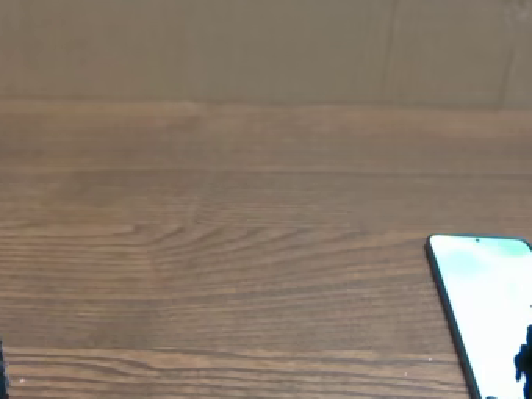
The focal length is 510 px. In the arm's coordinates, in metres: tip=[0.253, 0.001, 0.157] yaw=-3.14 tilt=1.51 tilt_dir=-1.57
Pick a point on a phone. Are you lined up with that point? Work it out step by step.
Phone: at (492, 280)
Going straight down, the gripper lands: below the image
Offset right in the image: about 0.170 m
Offset up in the image: about 0.193 m
Image right, in the arm's axes = (cos(yaw), sin(yaw)) = (cos(-3.14), sin(-3.14)) = (-1.000, -0.002)
Image up, in the arm's axes = (-sin(yaw), cos(yaw)) = (0.002, -1.000)
Move = offset right * image right + offset up * image up = 0.170 * (-1.000, -0.002) + 0.193 * (0.002, -1.000) = (-0.170, -0.193) m
Goal = tip + move = (0.253, 0.001) + (-0.170, -0.193) = (0.083, -0.192) m
Length of the move = sqrt((-0.170)^2 + (-0.193)^2) = 0.257 m
Lined up (within 0.02 m)? 0.257 >= 0.02, so no
